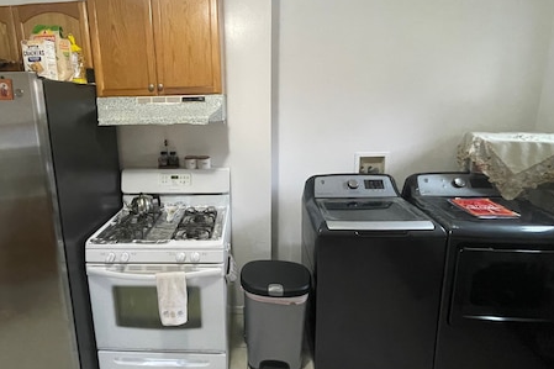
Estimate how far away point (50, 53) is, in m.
1.634
